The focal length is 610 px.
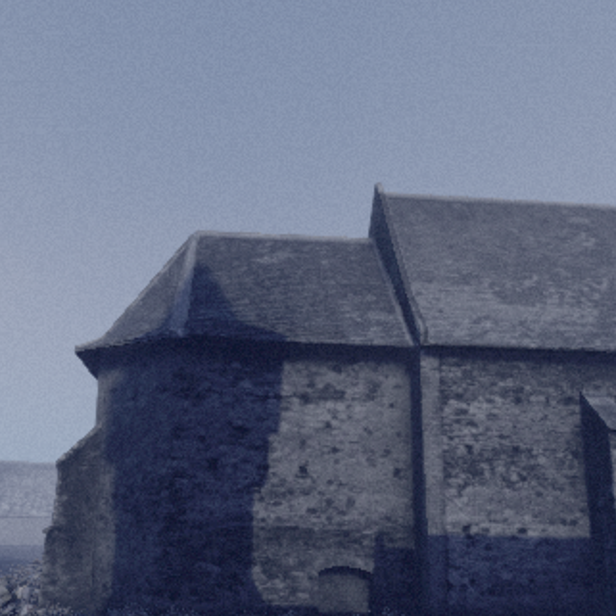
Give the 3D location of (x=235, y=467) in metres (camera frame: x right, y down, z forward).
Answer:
(-1.83, 4.01, 14.77)

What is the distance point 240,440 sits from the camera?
15.0 metres

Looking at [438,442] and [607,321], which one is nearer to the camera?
[438,442]

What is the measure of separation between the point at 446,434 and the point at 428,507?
186 centimetres

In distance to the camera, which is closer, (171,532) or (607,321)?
(171,532)

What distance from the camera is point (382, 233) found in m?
20.5

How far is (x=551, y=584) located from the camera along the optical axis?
14.5 metres

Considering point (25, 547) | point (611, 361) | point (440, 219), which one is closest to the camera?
point (611, 361)

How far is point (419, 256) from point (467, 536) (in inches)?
327

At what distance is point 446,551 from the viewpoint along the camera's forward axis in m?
14.3

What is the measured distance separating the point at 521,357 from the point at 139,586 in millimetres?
11273

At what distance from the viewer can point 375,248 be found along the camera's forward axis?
20877 millimetres

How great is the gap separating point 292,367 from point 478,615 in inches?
291

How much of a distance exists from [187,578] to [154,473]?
275cm

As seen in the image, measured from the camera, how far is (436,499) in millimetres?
14710

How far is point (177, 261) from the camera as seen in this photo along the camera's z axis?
19236mm

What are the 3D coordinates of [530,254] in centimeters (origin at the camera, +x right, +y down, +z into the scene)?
(667, -144, 1993)

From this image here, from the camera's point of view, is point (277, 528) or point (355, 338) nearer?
point (277, 528)

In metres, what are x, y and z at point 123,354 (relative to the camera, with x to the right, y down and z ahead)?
(-5.17, 1.35, 16.73)

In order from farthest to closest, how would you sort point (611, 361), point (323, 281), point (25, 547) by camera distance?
point (25, 547)
point (323, 281)
point (611, 361)

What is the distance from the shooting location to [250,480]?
48.3 feet

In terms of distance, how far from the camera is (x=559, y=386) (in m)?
16.2

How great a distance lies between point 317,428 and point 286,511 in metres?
2.22
